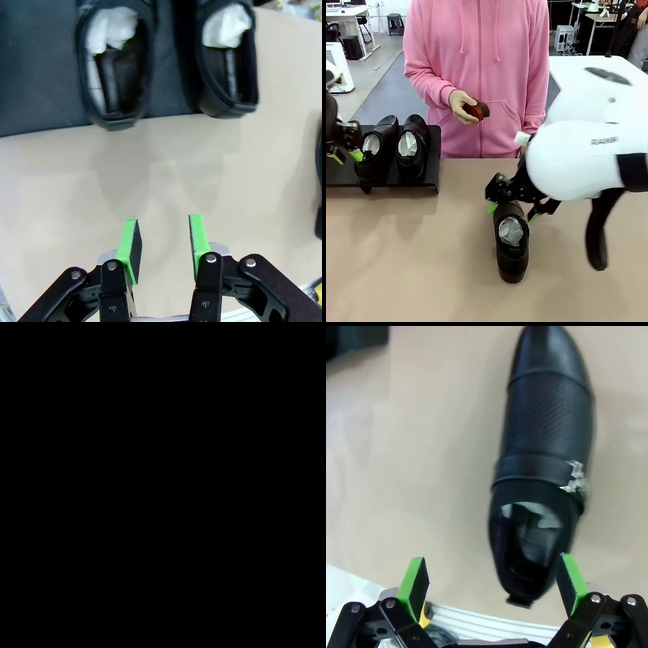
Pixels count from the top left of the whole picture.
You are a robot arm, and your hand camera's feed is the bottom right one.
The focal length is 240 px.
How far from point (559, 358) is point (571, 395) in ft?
0.123

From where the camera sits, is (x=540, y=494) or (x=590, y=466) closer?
(x=540, y=494)

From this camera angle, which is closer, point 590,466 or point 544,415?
point 544,415

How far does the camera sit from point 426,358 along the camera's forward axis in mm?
270

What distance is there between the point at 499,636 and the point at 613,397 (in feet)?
1.862

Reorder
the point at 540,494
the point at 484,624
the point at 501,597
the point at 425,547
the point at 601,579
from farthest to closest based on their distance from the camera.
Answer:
the point at 484,624 > the point at 425,547 > the point at 501,597 > the point at 601,579 > the point at 540,494

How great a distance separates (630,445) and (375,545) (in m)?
0.411

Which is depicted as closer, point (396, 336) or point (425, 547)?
point (396, 336)

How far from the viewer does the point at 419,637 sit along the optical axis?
7.2 cm

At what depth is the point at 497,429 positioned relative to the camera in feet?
0.873

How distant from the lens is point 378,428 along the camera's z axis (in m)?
0.322

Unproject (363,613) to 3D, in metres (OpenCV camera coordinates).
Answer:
(-0.051, 0.052, 0.082)

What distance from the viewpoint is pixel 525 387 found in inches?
7.78

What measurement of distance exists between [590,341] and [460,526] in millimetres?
273

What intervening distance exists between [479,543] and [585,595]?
230 millimetres

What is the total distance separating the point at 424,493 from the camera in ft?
1.058

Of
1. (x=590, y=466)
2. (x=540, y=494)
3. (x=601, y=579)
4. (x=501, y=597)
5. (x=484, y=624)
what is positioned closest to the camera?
(x=540, y=494)

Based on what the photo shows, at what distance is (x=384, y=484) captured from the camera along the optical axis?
1.131 ft

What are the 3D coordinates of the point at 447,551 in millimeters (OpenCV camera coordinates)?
(-56, 92, 337)

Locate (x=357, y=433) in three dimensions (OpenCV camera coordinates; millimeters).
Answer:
(-203, -85, 339)

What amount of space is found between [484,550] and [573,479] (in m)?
0.176

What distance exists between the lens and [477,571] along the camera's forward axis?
1.076ft

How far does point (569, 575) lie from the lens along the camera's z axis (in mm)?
108
